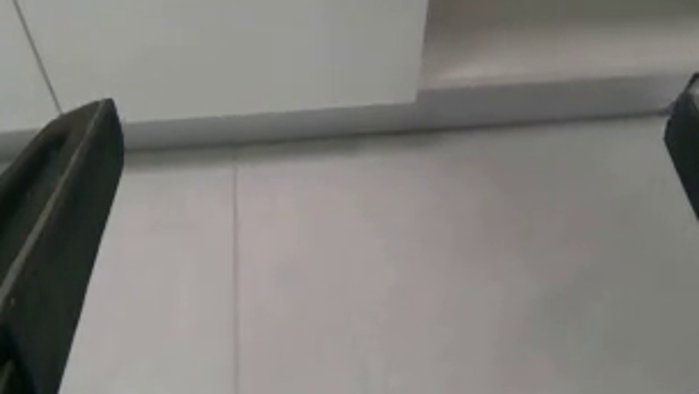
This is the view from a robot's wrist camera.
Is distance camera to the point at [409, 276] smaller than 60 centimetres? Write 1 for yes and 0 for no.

0

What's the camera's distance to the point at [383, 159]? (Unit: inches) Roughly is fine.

Roughly 37 inches

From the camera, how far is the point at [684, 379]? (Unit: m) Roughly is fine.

Roughly 0.78 metres

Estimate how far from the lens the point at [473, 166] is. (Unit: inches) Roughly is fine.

Roughly 37 inches

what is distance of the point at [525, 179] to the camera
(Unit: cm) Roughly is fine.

Roughly 93 centimetres

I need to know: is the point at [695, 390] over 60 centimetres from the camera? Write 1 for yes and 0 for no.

1

